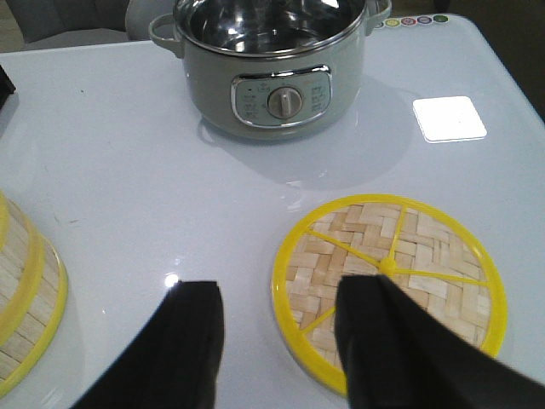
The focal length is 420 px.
Looking at the surface at column 265, row 211 and the surface at column 186, row 299, the one further back is the surface at column 265, row 211.
Judging by eye, the surface at column 169, row 320 is nine centimetres from the camera.
Between the surface at column 162, row 377 and the surface at column 312, row 104, the lens is nearest to the surface at column 162, row 377.
Measured point to point, the surface at column 312, row 104 and the surface at column 265, row 211 are fourteen centimetres apart.
Seen from the camera, the surface at column 281, row 336 lies at a depth of forty centimetres.
The distance of the surface at column 186, row 299 from the surface at column 281, row 336 is about thirty-two centimetres.
The distance between the lens and the surface at column 117, row 272 is forty-six centimetres.
